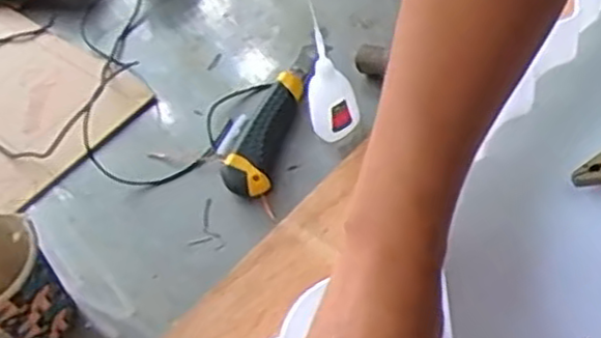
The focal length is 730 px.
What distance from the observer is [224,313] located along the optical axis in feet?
1.80

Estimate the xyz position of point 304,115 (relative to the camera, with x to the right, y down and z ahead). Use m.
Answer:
(0.005, -0.049, 0.671)

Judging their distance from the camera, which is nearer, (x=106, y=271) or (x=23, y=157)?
(x=106, y=271)

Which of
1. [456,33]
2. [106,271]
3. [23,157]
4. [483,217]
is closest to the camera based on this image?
[456,33]

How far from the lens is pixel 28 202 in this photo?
0.67 m

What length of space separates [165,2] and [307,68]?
0.678 ft

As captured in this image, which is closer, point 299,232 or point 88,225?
point 299,232

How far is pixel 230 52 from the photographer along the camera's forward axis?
0.74m

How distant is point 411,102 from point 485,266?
0.23 meters

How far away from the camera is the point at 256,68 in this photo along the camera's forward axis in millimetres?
721

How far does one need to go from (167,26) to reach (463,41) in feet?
1.61

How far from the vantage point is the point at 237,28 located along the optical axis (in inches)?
30.40

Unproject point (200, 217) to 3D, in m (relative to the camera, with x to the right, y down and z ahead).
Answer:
(-0.080, 0.039, 0.628)

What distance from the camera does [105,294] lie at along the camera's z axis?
1.980 feet

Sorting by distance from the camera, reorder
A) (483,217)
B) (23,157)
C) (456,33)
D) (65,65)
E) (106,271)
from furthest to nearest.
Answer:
1. (65,65)
2. (23,157)
3. (106,271)
4. (483,217)
5. (456,33)

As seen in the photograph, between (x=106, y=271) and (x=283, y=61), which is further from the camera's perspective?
(x=283, y=61)

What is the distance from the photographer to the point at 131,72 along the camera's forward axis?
70.5 cm

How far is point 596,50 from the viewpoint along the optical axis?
2.100ft

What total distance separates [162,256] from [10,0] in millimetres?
402

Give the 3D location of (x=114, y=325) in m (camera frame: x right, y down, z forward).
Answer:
(-0.136, 0.116, 0.584)

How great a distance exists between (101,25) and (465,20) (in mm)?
535

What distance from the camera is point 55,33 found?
813 mm

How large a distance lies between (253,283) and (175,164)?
15.9 centimetres
